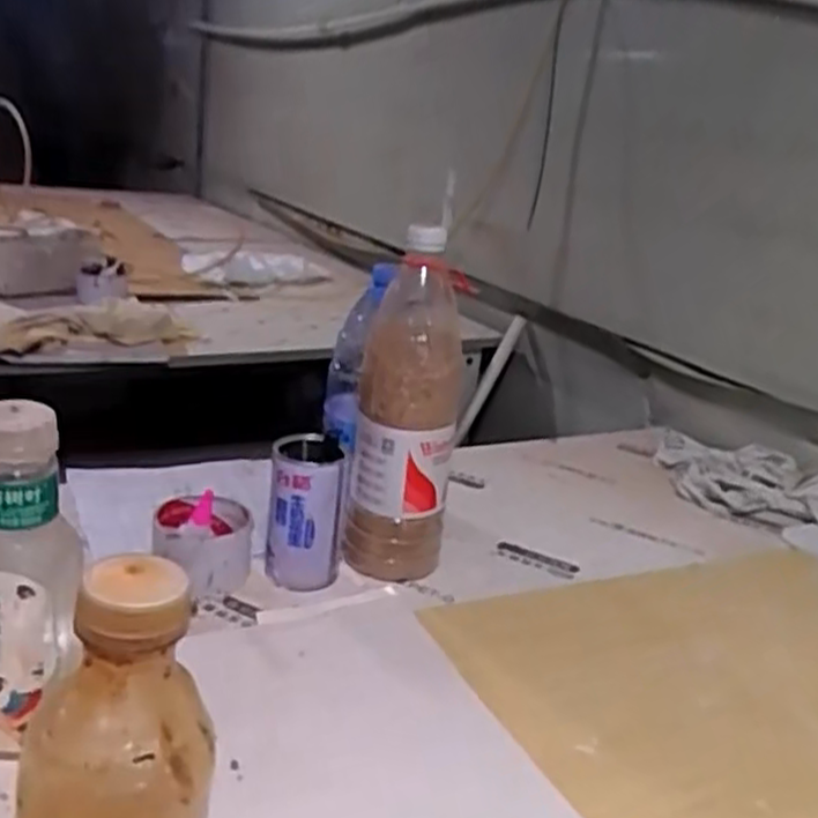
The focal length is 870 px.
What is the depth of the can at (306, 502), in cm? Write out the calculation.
Edges: (311, 433), (301, 590)
Real size ≈ 13.5 cm
Apparent size = √((311 - 301)² + (590 - 433)²) = 157 px
Depth = focal length · real size / apparent size = 870 · 13.5 / 157 = 74.8 cm
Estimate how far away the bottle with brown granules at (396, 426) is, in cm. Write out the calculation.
Edges: (426, 225), (390, 582)
Real size ≈ 30.7 cm
Apparent size = √((426 - 390)² + (582 - 225)²) = 359 px
Depth = focal length · real size / apparent size = 870 · 30.7 / 359 = 74.4 cm
